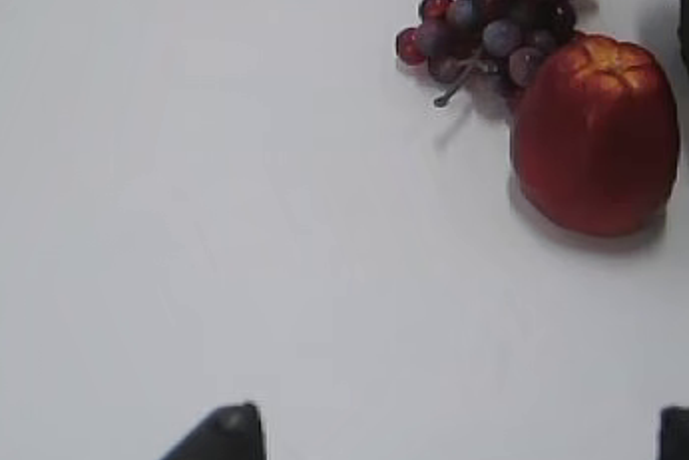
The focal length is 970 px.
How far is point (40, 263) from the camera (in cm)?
39.5
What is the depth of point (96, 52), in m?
0.475
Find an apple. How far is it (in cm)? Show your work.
Position in the image: (598, 132)
Endpoints: (585, 234), (607, 36)
Size in the image = sqrt((607 - 585)**2 + (234 - 36)**2) = 199 px
Actual size ~ 8.8 cm
Depth = focal length * actual size / size in the image = 970 * 8.8 / 199 = 42.9 cm
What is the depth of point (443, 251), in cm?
43.0
